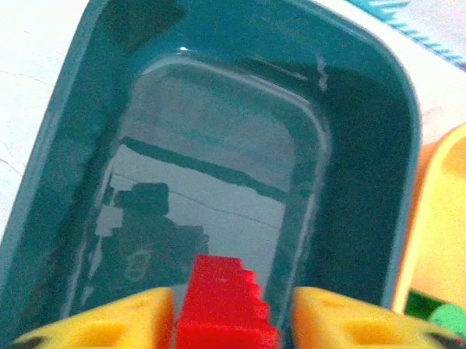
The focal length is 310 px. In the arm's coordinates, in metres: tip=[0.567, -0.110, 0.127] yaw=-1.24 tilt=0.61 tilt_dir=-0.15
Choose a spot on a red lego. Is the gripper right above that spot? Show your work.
Red lego: pixel (224, 335)
Going straight down, the gripper lands at: (234, 303)
Gap right in the image: about -0.010 m
Gap up in the image: about -0.001 m
Image right, in the arm's axes = (cos(yaw), sin(yaw)) = (cos(-1.24), sin(-1.24)) = (0.325, -0.946)
Image up, in the arm's axes = (-sin(yaw), cos(yaw)) = (0.946, 0.325)
Move = gap right * image right + gap up * image up = -0.010 * (0.325, -0.946) + (-0.001) * (0.946, 0.325) = (-0.004, 0.009) m
Goal = tip + move = (0.567, -0.110) + (-0.004, 0.009) = (0.563, -0.101) m
Length of the move = sqrt((-0.004)^2 + 0.009^2) = 0.010 m
Lined up (within 0.02 m)? 0.010 < 0.02, so yes
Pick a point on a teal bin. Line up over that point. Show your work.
Teal bin: pixel (247, 130)
Going straight down, the gripper lands at: (234, 303)
Gap right in the image: about 0.040 m
Gap up in the image: about 0.080 m
Image right, in the arm's axes = (cos(yaw), sin(yaw)) = (cos(-1.24), sin(-1.24)) = (0.325, -0.946)
Image up, in the arm's axes = (-sin(yaw), cos(yaw)) = (0.946, 0.325)
Move = gap right * image right + gap up * image up = 0.040 * (0.325, -0.946) + 0.080 * (0.946, 0.325) = (0.089, -0.012) m
Goal = tip + move = (0.567, -0.110) + (0.089, -0.012) = (0.656, -0.122) m
Length of the move = sqrt(0.089^2 + (-0.012)^2) = 0.090 m
Lined up before the move (within 0.02 m)? 0.090 >= 0.02, so no
